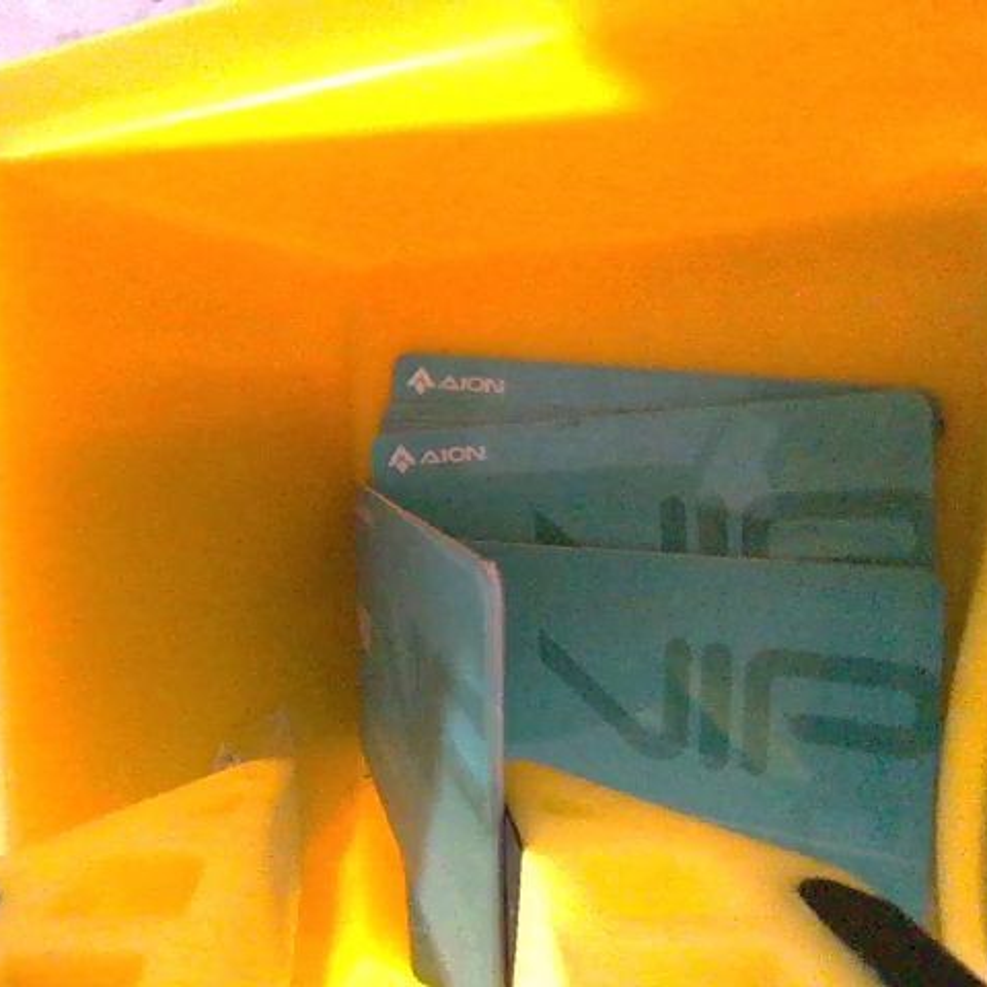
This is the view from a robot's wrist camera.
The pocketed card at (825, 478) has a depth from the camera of 4.4 in.
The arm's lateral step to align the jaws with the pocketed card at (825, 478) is 2.4 in to the right.
